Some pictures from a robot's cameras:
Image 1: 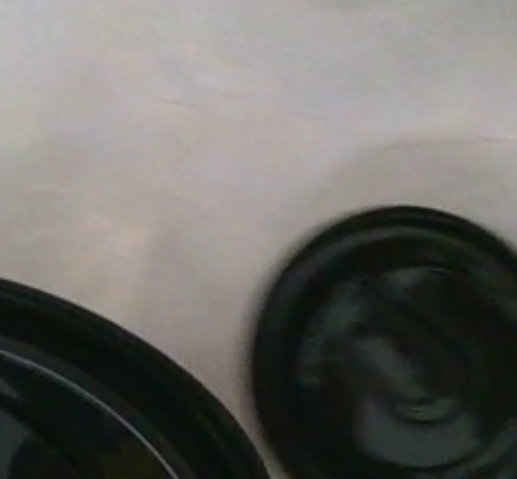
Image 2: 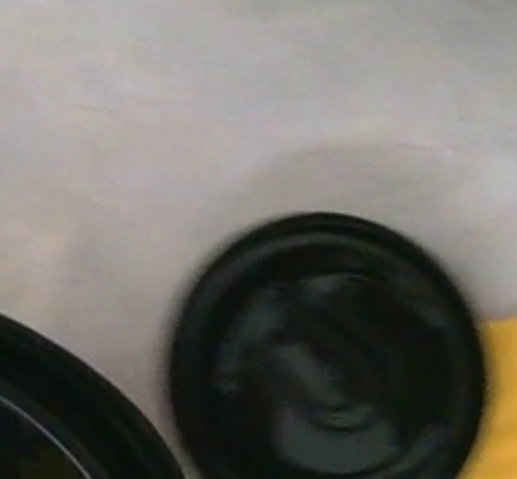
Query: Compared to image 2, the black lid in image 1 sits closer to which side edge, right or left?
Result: right
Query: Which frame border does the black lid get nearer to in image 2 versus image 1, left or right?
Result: left
